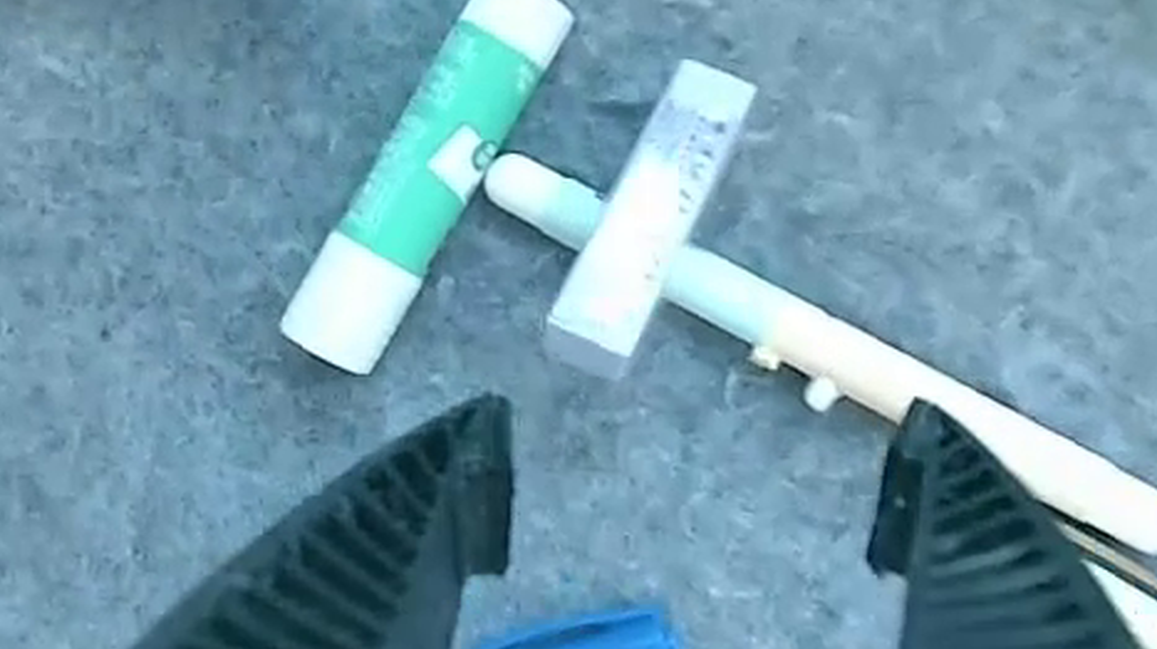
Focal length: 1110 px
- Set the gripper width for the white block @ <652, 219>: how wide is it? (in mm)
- 15 mm
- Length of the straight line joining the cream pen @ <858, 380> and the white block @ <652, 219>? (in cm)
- 4.9 cm
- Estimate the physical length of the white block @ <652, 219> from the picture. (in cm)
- 6.1 cm
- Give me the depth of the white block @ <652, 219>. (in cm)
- 19.1 cm
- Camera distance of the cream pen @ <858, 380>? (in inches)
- 8.0 in
